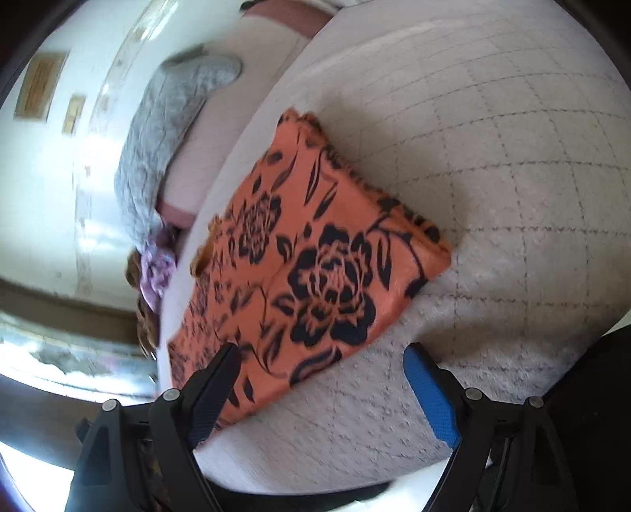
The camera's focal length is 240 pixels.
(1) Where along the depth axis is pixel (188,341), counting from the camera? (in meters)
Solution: 0.347
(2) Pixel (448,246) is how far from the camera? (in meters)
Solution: 0.099
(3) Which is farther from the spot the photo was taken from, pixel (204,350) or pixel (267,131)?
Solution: pixel (267,131)
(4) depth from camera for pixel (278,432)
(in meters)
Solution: 0.182
